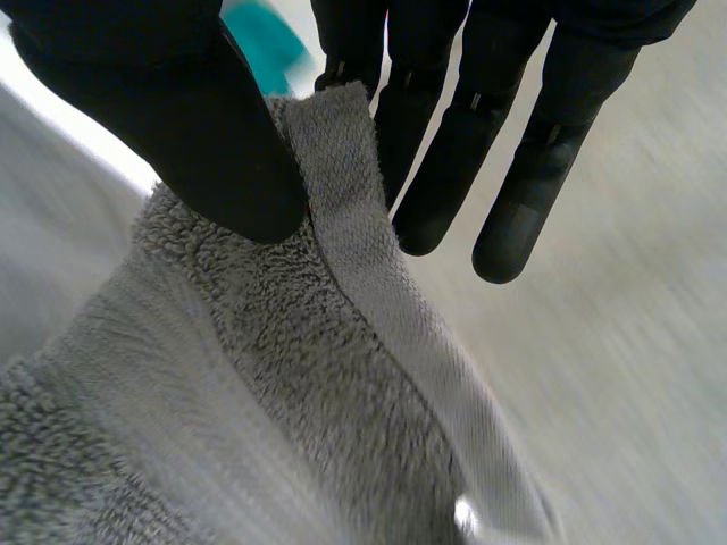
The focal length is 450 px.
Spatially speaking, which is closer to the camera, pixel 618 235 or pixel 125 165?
pixel 125 165

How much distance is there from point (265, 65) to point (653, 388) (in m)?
0.618

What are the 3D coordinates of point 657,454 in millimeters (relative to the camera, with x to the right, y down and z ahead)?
(342, 214, 509)

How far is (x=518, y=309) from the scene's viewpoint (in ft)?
2.112

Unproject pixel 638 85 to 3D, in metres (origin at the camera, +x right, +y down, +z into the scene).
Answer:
(0.433, -0.284, 0.686)

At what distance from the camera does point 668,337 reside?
546 millimetres

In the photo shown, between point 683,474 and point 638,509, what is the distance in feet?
0.205

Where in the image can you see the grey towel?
[284, 386]

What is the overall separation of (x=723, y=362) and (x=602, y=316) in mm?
133

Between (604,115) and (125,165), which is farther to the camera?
(604,115)

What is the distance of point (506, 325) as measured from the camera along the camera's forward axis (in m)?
0.644

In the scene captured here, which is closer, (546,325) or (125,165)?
(125,165)

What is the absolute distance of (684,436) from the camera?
50.4 centimetres

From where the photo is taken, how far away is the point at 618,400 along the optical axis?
54.5 centimetres

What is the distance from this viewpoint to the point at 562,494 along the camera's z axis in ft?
1.756

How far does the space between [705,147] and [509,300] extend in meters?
0.337

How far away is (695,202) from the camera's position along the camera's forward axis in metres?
0.589

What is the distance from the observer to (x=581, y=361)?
1.905 ft
